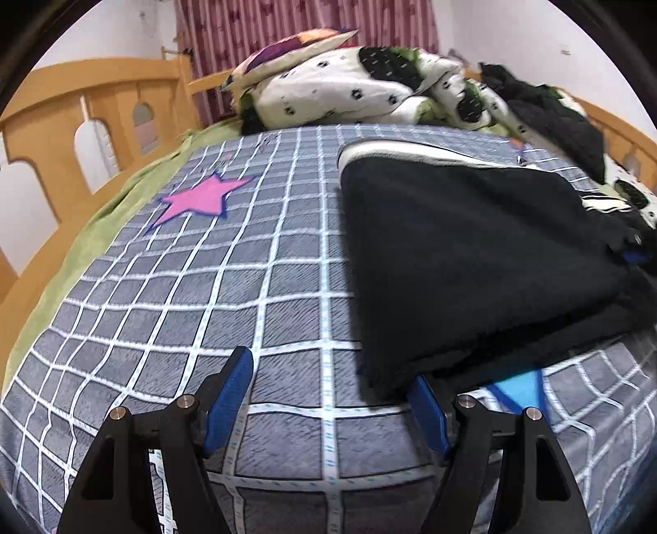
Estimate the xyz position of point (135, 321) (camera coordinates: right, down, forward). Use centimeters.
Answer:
(-15.1, 2.9, 16.0)

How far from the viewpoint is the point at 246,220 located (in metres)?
0.25

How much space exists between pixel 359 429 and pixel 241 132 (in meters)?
0.83

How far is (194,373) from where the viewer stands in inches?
5.09

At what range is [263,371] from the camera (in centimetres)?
12.9

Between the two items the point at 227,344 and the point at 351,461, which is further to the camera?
the point at 227,344

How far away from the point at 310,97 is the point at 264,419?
608 mm

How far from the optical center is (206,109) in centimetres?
155.8

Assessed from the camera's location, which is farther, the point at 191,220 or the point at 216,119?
the point at 216,119

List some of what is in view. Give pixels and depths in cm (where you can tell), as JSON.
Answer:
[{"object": "pillow", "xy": [287, 54]}, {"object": "bed", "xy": [205, 287], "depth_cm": 18.3}, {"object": "green underlayer", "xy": [102, 238]}, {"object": "pink star", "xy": [201, 197], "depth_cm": 31.4}, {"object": "curtain", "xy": [302, 24]}, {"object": "crumpled white duvet", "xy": [361, 90], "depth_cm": 44.0}]

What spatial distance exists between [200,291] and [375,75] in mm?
600

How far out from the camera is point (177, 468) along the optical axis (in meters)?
0.04

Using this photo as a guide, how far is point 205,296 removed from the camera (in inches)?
6.92

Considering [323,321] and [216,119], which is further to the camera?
[216,119]

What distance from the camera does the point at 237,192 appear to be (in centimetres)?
30.6

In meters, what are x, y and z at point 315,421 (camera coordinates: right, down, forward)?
(-0.004, 0.062, 0.103)

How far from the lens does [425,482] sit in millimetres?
69

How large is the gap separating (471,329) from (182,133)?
1.06 metres
